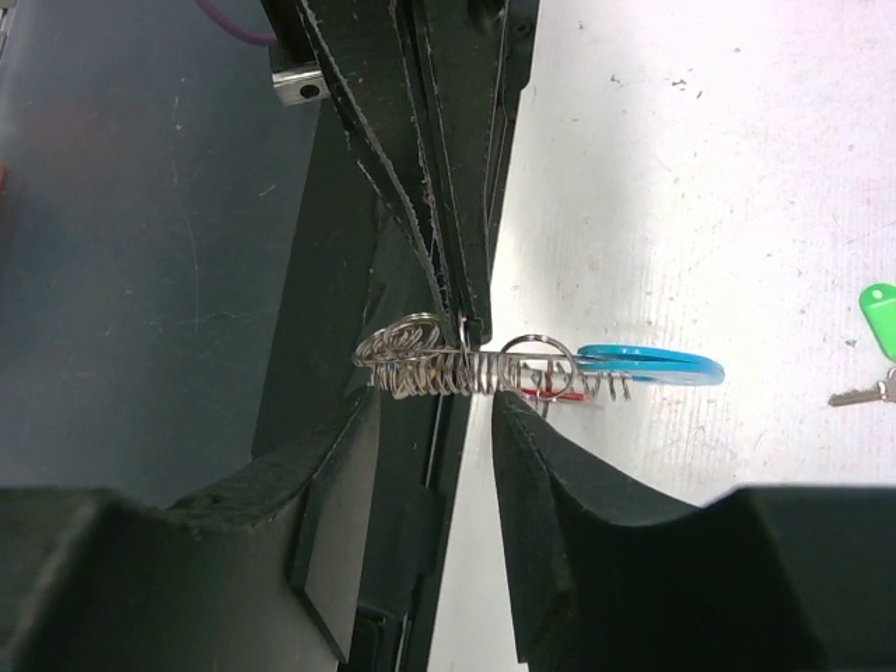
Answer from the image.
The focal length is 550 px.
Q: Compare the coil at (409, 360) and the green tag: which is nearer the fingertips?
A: The coil
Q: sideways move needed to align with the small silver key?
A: Right: 10.0 inches
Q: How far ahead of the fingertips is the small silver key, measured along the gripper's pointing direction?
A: 3.7 inches
